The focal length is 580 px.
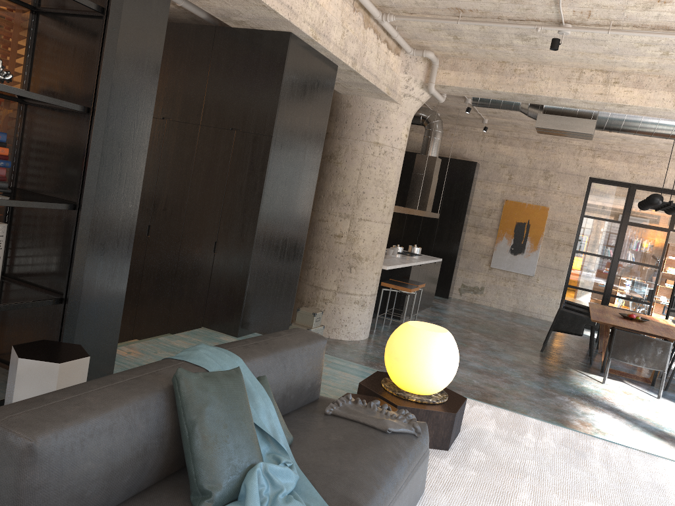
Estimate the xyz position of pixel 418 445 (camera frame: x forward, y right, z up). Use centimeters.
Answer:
(261, 36, -86)

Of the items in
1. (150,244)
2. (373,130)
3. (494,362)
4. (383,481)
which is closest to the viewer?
(383,481)

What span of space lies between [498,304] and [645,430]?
674 cm

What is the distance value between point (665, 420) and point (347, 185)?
14.9ft

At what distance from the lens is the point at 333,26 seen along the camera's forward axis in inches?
200

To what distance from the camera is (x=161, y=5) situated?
330 cm

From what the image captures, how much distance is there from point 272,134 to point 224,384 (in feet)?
10.6

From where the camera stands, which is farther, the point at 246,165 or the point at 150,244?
the point at 150,244

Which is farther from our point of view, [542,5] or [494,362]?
[494,362]

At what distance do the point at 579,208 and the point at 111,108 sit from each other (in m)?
10.9

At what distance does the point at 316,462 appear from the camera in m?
2.12

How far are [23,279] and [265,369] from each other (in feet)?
6.11

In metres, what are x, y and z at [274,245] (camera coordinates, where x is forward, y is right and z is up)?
(5.23, -0.56, 0.07)

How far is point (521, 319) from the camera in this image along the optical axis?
11830 mm

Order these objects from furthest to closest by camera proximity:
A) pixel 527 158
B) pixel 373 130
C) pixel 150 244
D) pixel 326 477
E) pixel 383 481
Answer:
pixel 527 158
pixel 373 130
pixel 150 244
pixel 383 481
pixel 326 477

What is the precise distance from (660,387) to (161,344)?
20.9ft

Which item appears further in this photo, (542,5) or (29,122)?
(542,5)

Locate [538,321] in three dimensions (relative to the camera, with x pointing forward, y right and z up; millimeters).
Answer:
(12074, 4146, -1409)

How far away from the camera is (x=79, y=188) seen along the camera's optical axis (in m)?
3.08

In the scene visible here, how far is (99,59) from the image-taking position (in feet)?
9.90

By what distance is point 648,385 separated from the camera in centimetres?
813

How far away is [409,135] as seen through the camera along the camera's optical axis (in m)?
13.4

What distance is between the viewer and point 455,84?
274 inches
